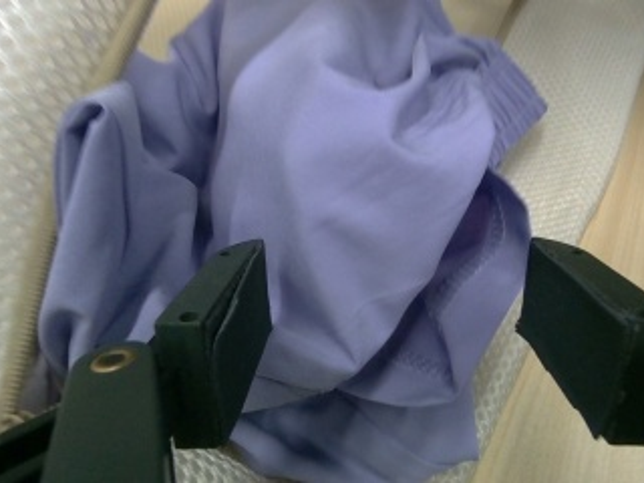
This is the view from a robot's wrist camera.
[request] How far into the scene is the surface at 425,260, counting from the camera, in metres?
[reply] Its depth is about 0.125 m.
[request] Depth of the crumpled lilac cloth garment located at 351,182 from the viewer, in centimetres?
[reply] Around 12.7 cm.
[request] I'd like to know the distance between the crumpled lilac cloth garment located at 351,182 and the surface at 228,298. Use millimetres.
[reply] 62 mm or so.
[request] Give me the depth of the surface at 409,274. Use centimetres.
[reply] 12.5 cm from the camera.
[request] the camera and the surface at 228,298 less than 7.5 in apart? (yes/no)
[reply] Yes.
